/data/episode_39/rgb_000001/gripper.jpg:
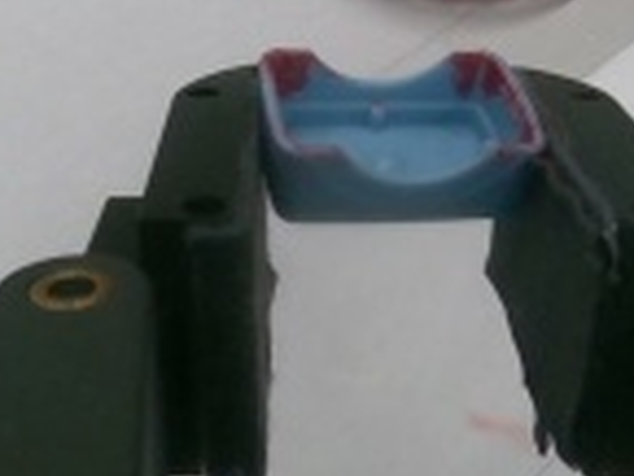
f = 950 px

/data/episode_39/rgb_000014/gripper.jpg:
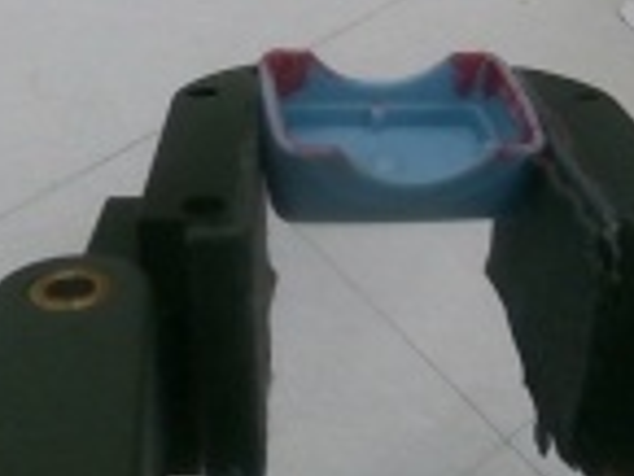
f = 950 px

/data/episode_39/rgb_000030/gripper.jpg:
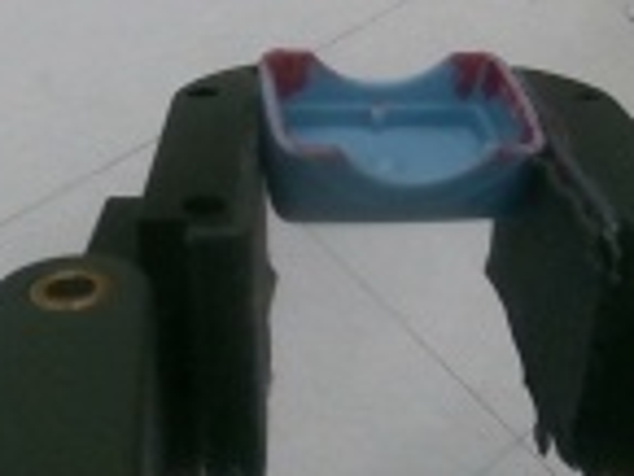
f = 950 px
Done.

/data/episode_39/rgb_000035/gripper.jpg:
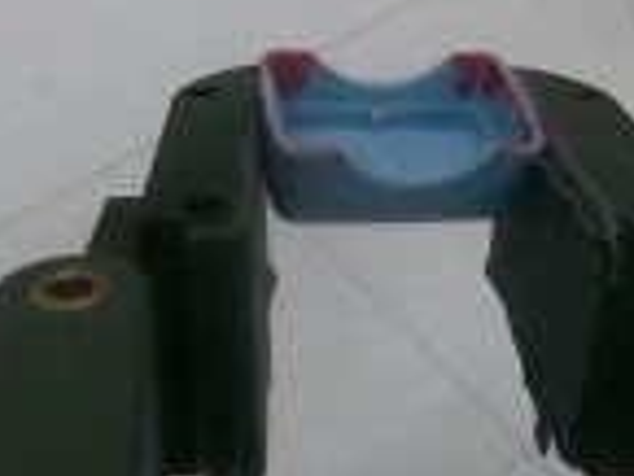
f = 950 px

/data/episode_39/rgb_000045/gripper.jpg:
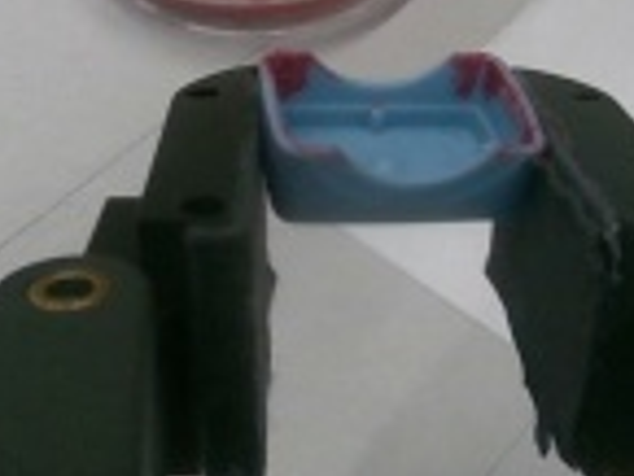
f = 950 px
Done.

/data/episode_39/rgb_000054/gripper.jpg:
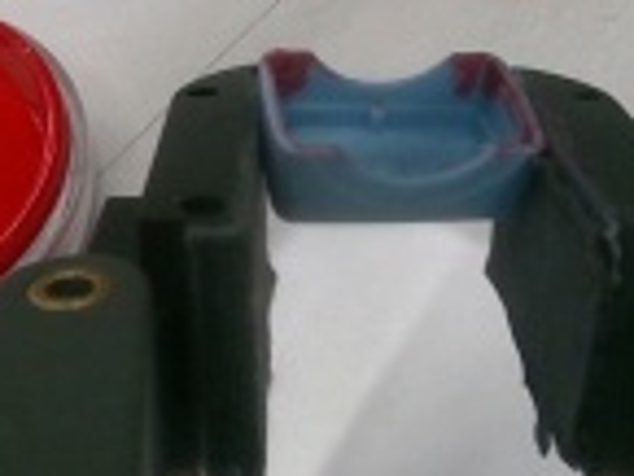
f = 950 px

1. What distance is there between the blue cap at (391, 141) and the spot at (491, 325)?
82 millimeters.
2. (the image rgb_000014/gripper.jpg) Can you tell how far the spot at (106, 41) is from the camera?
210 millimeters.
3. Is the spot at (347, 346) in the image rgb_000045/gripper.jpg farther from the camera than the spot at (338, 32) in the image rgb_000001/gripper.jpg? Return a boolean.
False
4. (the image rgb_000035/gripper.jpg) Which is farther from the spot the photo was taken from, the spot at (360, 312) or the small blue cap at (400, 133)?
The spot at (360, 312).
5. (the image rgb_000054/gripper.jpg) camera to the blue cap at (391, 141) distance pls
82 millimeters.
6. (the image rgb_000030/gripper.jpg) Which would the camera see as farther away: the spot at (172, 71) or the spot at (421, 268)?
The spot at (172, 71).
